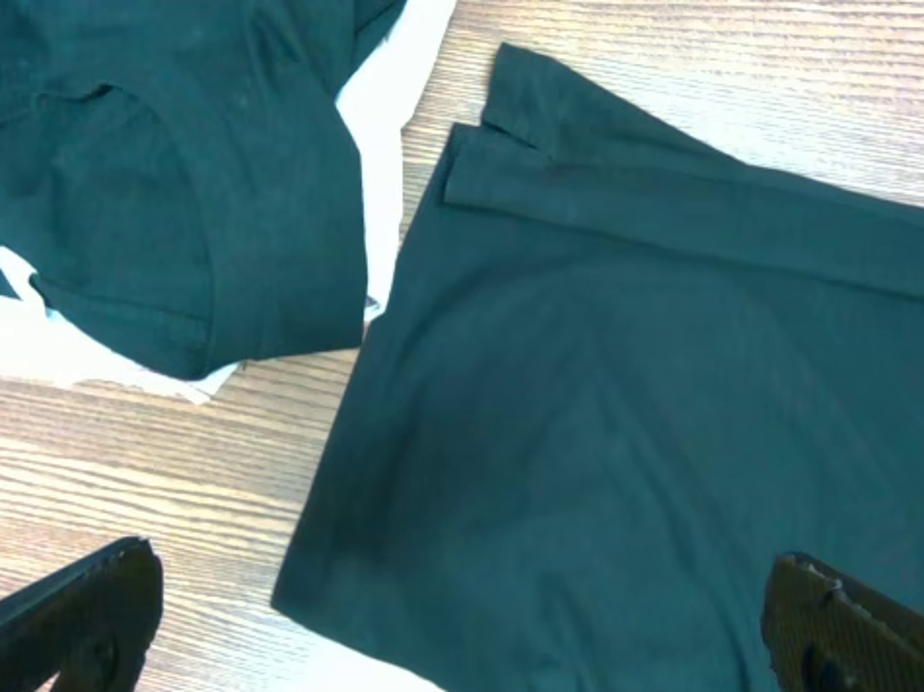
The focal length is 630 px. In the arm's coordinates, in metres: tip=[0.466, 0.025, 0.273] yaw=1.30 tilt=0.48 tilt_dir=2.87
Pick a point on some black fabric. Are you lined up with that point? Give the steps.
Black fabric: pixel (718, 366)
Going straight down, the gripper lands at: (463, 418)
Offset right in the image ≈ 0.149 m
Offset up in the image ≈ 0.032 m
Image right, in the arm's axes = (cos(yaw), sin(yaw)) = (cos(1.30), sin(1.30)) = (0.267, 0.964)
Image up, in the arm's axes = (-sin(yaw), cos(yaw)) = (-0.964, 0.267)
Move = offset right * image right + offset up * image up = 0.149 * (0.267, 0.964) + 0.032 * (-0.964, 0.267) = (0.009, 0.152) m
Target = tip + move = (0.466, 0.025) + (0.009, 0.152) = (0.475, 0.177) m
Distance to move = sqrt(0.009^2 + 0.152^2) = 0.152 m
Lined up (within 0.02 m)? 0.152 >= 0.02, so no
